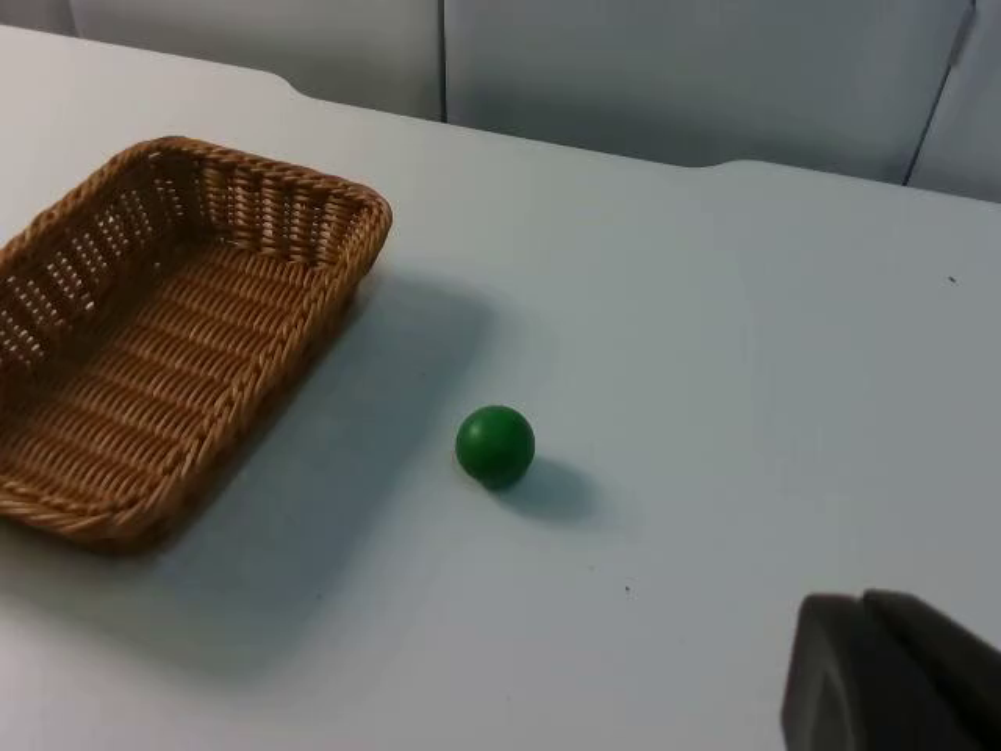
The span of the green ball at (495,441) from edge to edge is 1.7 inches.
Measured from the camera, the farther of the basket at (172,296) and the green ball at (495,441) is the basket.
